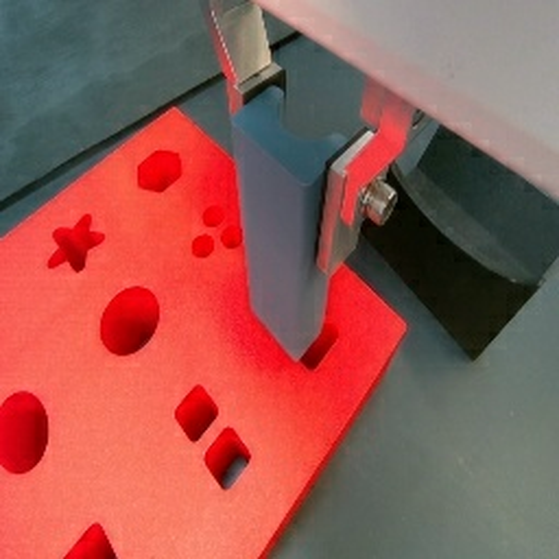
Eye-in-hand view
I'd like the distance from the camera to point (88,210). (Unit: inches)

9.6 in

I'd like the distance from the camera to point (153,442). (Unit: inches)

6.9 in

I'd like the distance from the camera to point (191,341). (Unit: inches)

7.8 in

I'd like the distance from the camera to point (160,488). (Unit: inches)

6.6 in

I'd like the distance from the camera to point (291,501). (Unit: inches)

6.4 in

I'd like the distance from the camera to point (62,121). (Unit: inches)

12.7 in

